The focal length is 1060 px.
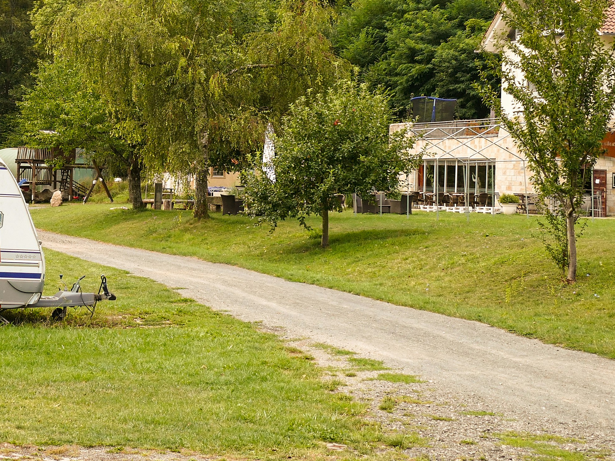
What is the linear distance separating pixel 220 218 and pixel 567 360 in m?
23.7

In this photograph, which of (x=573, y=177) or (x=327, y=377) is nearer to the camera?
(x=327, y=377)

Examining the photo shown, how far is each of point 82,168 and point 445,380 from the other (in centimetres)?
5810

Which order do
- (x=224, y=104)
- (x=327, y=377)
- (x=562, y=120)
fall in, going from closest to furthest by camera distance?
1. (x=327, y=377)
2. (x=562, y=120)
3. (x=224, y=104)

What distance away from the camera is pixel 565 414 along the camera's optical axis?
11648mm

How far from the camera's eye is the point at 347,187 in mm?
27723

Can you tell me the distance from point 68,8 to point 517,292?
2589cm

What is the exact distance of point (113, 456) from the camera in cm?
850

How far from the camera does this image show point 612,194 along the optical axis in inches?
1606

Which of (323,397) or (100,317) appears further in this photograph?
(100,317)

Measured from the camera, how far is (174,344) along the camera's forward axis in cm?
1461

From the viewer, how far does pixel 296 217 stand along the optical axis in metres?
28.6

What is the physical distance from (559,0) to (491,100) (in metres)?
2.12

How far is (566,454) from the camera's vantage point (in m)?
9.78

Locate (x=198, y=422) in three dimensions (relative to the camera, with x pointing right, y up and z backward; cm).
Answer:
(-102, -174, -996)

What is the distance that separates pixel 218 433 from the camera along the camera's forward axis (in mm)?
9533

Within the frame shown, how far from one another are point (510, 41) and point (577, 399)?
1135cm

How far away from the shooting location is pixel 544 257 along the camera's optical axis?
943 inches

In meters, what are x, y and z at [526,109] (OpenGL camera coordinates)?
(3.97, 2.28, -20.57)

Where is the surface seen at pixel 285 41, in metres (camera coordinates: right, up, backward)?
(-0.71, 6.11, -34.35)

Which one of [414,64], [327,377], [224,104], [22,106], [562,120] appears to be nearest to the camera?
[327,377]

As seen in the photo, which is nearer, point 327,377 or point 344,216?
point 327,377

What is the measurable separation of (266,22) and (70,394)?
2702cm
